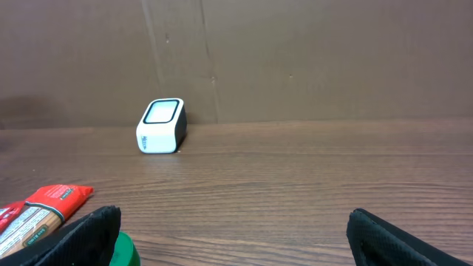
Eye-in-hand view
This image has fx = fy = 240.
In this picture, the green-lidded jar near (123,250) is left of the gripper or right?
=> left
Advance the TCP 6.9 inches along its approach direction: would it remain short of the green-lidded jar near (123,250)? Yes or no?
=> No
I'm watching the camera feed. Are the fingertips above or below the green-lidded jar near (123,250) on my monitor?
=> Above
